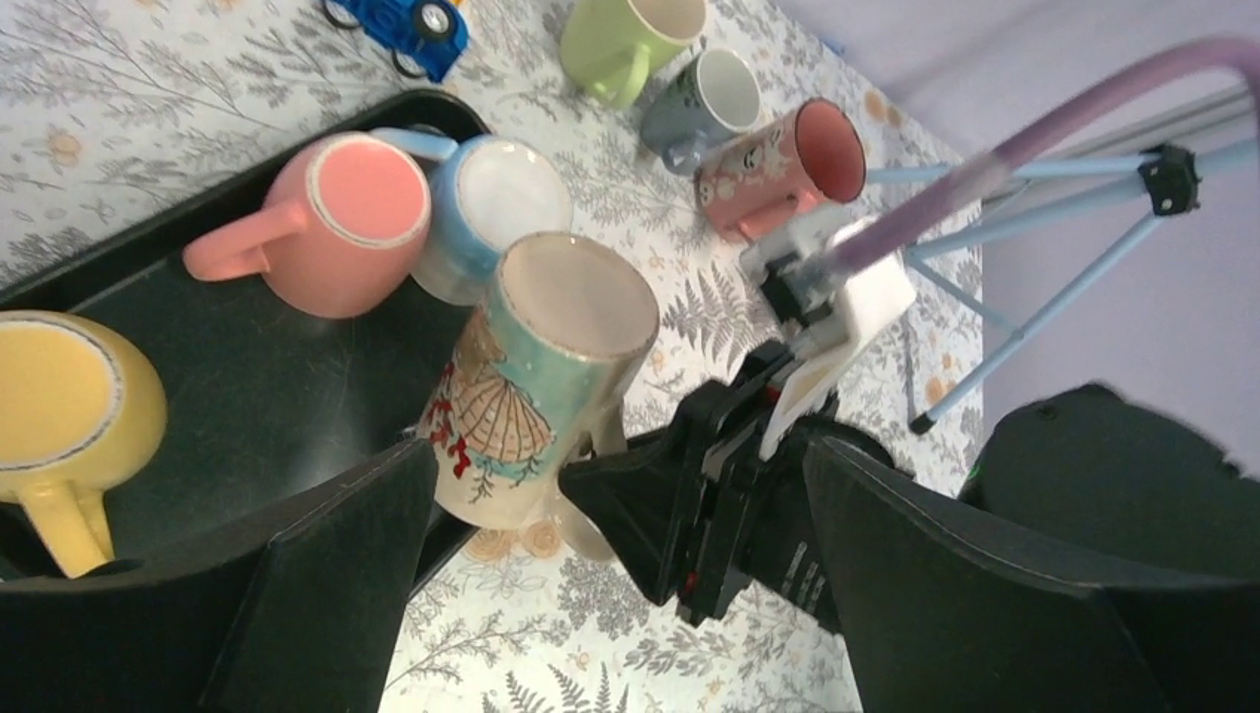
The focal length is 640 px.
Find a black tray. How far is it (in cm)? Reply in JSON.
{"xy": [299, 389], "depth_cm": 36.7}
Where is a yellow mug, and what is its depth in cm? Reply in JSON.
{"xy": [80, 385], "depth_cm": 23.1}
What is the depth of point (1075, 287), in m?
0.57
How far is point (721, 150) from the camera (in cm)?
55.5
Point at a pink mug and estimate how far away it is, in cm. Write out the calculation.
Pixel: (794, 167)
Edge pixels: (705, 213), (858, 136)
Span in pixels = sqrt((858 - 705)^2 + (213 - 136)^2) = 171 px
Actual span: about 14.0 cm
Distance from the camera = focal length * actual span / span in pixels = 640 * 14.0 / 171 = 52.4 cm
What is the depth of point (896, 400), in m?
0.71
